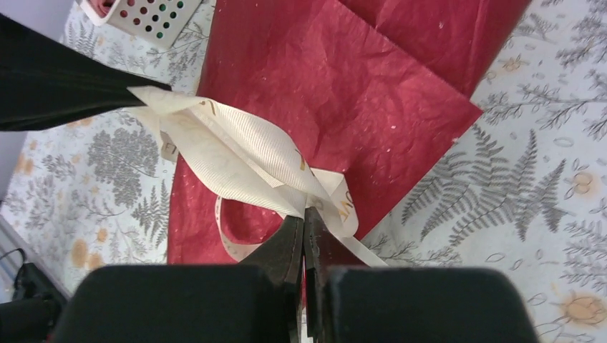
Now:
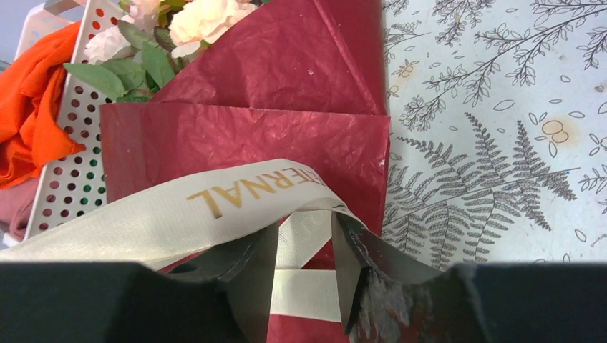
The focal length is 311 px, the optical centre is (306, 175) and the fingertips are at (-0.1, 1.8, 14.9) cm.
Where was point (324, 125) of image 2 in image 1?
[431, 86]
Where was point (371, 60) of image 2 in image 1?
[494, 42]
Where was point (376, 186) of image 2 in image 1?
[437, 154]
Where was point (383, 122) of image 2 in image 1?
[474, 112]
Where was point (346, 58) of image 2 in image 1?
[477, 29]
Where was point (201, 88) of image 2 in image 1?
out of view
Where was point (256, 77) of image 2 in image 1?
[397, 3]
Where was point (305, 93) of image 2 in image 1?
[425, 41]
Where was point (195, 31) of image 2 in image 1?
out of view
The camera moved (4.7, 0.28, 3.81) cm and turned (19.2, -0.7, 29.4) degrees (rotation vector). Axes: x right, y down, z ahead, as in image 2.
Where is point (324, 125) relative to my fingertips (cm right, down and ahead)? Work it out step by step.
Same point in image 1: (431, 86)
Lens distortion: small
With the camera's turn undone = (431, 86) rotated by (-19.2, 0.7, -29.4) degrees = (396, 141)
Shift in x = 396 - 324 = 72 px
Pixels from centre = 396 - 306 = 90 px
Depth = (focal length * move right - pixels from centre * move ahead) / shift = (311 * 4.7 - 90 * 3.81) / 72 = (1461.7 - 342.9) / 72 = 1118.8 / 72 = 15.5 cm
Right of the camera = (x - centre x) * depth / focal length = (324 - 306) * 15.5 / 311 = 0.9 cm
Down from the camera = (y - centre y) * depth / focal length = (125 - 175) * 15.5 / 311 = -2.5 cm
Offset = (right, down, depth) - fingertips = (0.9, -2.5, 15.5) - (-0.1, 1.8, 14.9) = (1.0, -4.3, 0.6) cm
Between the fingers? no
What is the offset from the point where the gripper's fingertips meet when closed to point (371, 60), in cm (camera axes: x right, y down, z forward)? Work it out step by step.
Same point in image 1: (494, 42)
Lens distortion: small
With the camera's turn undone = (494, 42) rotated by (-19.2, 0.7, -29.4) degrees = (421, 84)
Shift in x = 421 - 371 = 50 px
Pixels from centre = 421 - 306 = 115 px
Depth = (focal length * move right - pixels from centre * move ahead) / shift = (311 * 4.7 - 115 * 3.81) / 50 = (1461.7 - 438.15) / 50 = 1023.55 / 50 = 20.5 cm
Right of the camera = (x - centre x) * depth / focal length = (371 - 306) * 20.5 / 311 = 4.3 cm
Down from the camera = (y - centre y) * depth / focal length = (60 - 175) * 20.5 / 311 = -7.6 cm
Offset = (right, down, depth) - fingertips = (4.3, -7.6, 20.5) - (-0.1, 1.8, 14.9) = (4.4, -9.4, 5.6) cm
Between the fingers? no
